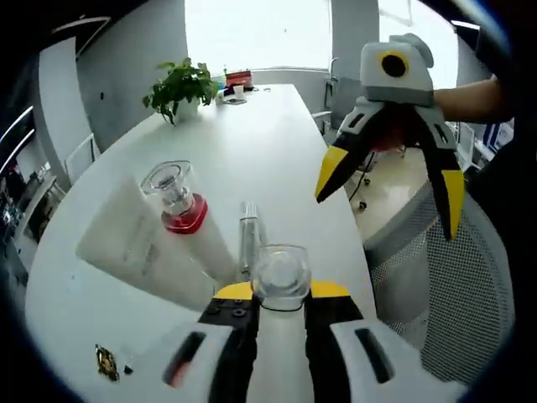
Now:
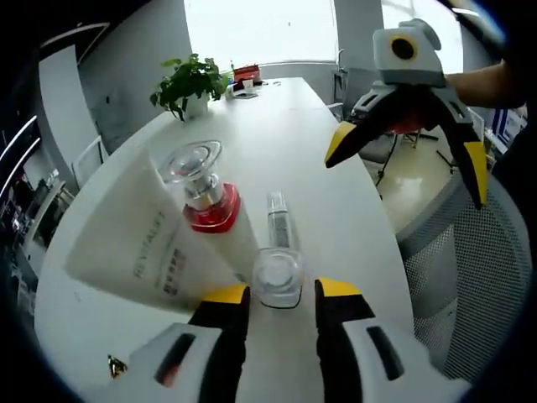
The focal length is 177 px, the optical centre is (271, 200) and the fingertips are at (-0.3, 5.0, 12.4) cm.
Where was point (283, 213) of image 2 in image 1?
[253, 219]
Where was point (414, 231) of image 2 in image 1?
[381, 241]
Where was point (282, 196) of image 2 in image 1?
[254, 204]
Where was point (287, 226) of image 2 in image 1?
[255, 231]
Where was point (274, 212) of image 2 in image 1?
[247, 218]
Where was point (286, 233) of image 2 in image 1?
[253, 238]
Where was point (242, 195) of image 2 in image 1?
[208, 204]
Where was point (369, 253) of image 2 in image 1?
[334, 261]
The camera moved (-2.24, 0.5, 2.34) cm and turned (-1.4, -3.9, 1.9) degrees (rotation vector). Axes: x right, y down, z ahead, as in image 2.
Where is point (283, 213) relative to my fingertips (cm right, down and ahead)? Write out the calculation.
Match in image 1: (253, 219)
Lens distortion: small
With the camera's turn undone = (253, 219) rotated by (1.4, 3.9, -1.9) degrees = (266, 215)
Parallax in x = 266 - 283 = -17 px
Pixels from centre = 266 - 271 = -5 px
Depth = (focal length × move right - pixels from centre × move ahead) / parallax = (177 × (-2.24) - (-5) × 2.34) / (-17) = (-396.48 - (-11.7)) / (-17) = -384.78 / (-17) = 22.6 cm
Right of the camera = (x - centre x) × depth / focal length = (283 - 271) × 22.6 / 177 = 1.5 cm
Down from the camera = (y - centre y) × depth / focal length = (213 - 200) × 22.6 / 177 = 1.7 cm
Offset = (right, down, depth) - fingertips = (1.5, 1.7, 22.6) - (-0.3, 5.0, 12.4) = (1.8, -3.3, 10.2) cm
If I closed now, would that point be between the fingertips? no
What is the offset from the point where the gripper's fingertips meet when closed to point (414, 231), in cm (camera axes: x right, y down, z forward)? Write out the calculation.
Match in image 1: (381, 241)
Lens distortion: too large to triangulate
Depth ≈ 18.7 cm
Right of the camera ≈ 20.4 cm
Down from the camera ≈ 4.4 cm
Offset = (right, down, depth) - fingertips = (20.4, 4.4, 18.7) - (-0.3, 5.0, 12.4) = (20.7, -0.6, 6.3) cm
If I closed now, would that point be between the fingertips? no
